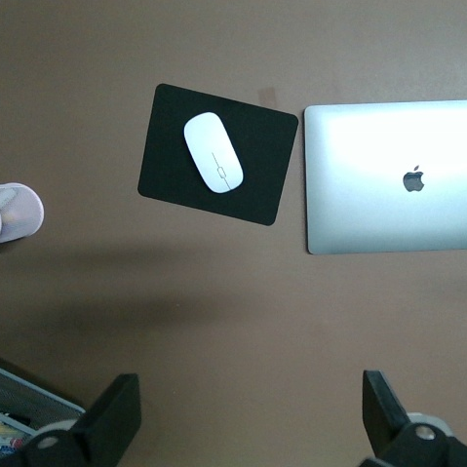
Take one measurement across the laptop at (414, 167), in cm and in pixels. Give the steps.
Actual span: about 20.8 cm
Edge pixels: (412, 103), (417, 250)
Span in pixels = sqrt((417 - 412)^2 + (250 - 103)^2) = 147 px
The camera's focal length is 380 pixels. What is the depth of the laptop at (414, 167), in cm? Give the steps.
Depth = focal length * actual span / span in pixels = 380 * 20.8 / 147 = 53.8 cm
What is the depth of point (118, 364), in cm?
59.3
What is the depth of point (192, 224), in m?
0.557
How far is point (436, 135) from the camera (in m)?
0.527
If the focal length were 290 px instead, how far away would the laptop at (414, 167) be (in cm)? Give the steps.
Depth = focal length * actual span / span in pixels = 290 * 20.8 / 147 = 41.0 cm
